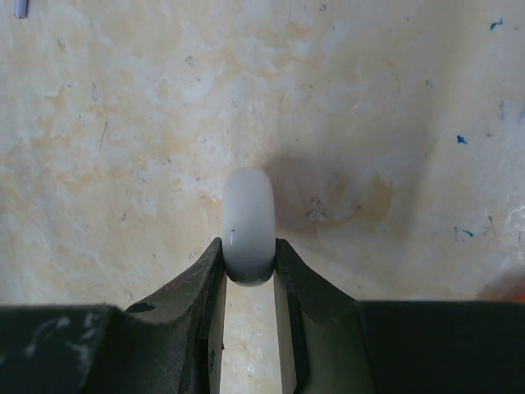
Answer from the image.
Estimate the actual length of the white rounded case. 4.5 centimetres
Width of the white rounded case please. 1.9 centimetres
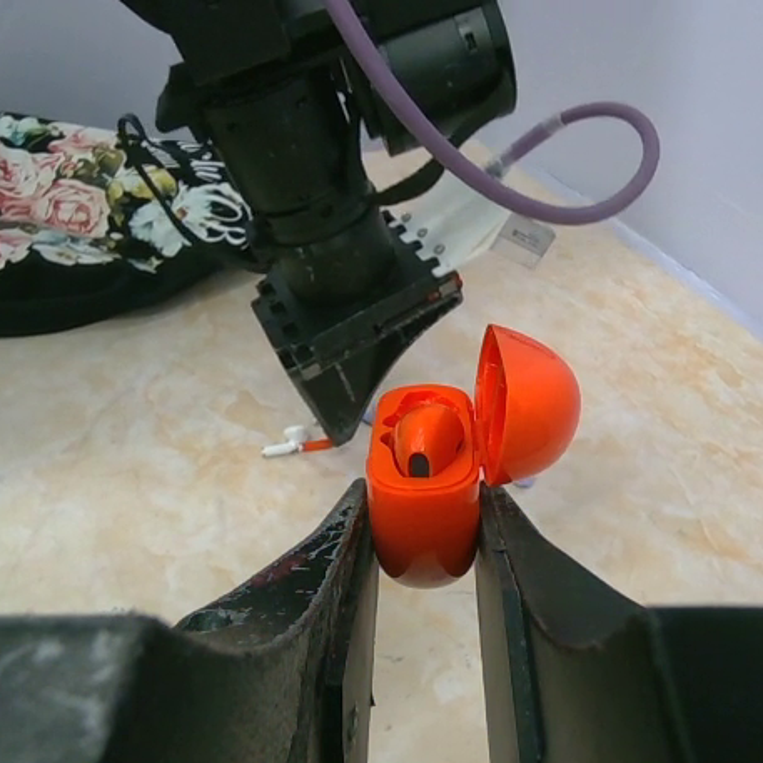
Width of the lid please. 2.1 centimetres
